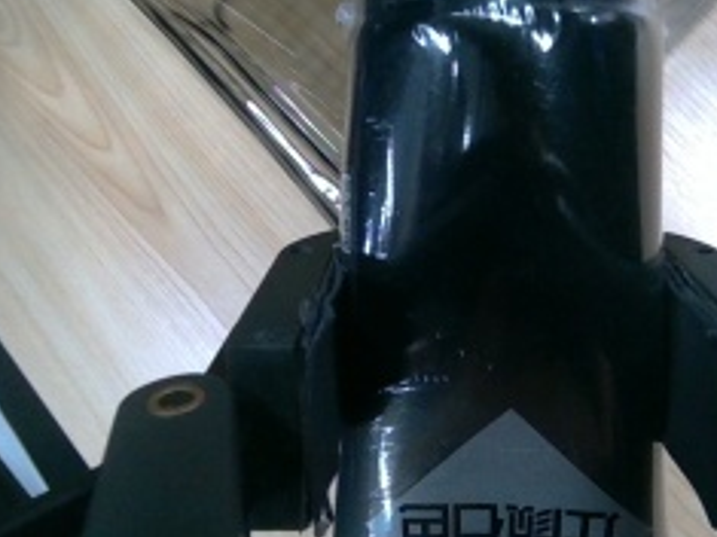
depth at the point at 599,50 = 7.4 cm
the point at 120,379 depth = 29.3 cm
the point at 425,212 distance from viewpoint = 7.9 cm
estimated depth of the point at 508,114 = 7.5 cm
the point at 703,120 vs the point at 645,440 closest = the point at 645,440
